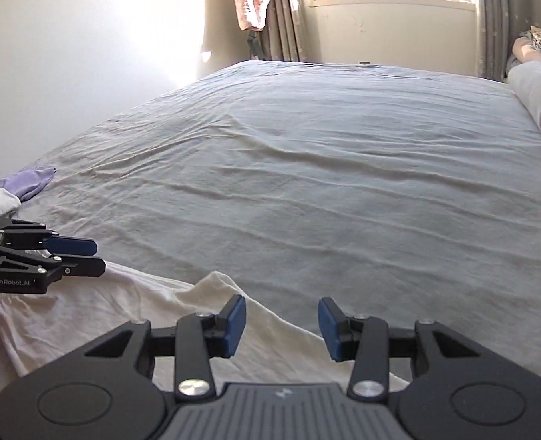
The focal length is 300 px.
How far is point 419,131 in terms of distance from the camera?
1.534 feet

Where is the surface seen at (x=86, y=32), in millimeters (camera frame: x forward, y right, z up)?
(1211, -1067, 1089)

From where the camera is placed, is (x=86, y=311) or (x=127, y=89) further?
(x=127, y=89)

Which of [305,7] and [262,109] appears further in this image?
[305,7]

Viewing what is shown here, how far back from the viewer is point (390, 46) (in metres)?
1.915

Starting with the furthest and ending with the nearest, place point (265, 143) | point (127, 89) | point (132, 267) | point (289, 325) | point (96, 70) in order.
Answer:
point (127, 89)
point (96, 70)
point (265, 143)
point (132, 267)
point (289, 325)

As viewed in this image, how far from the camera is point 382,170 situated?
14.32 inches

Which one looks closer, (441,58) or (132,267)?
(132,267)

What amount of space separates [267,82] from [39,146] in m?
1.237

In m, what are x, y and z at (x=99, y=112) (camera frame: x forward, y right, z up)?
(1.476, -1.019, 0.646)

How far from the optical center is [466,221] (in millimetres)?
260

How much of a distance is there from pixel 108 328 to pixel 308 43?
8.602ft

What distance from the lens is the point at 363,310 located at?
201 millimetres

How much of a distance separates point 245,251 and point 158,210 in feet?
0.518

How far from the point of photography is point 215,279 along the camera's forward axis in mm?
231

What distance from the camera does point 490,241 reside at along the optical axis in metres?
0.230

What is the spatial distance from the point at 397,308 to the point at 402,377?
0.059 metres

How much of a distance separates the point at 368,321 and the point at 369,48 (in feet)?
8.222

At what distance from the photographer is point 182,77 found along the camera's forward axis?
195.4 centimetres

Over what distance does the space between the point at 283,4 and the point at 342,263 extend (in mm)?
2510

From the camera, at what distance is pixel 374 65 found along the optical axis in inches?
46.76

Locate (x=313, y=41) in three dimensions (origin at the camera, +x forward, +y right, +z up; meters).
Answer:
(2.213, 0.350, 1.536)

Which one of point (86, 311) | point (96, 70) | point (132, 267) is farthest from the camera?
point (96, 70)
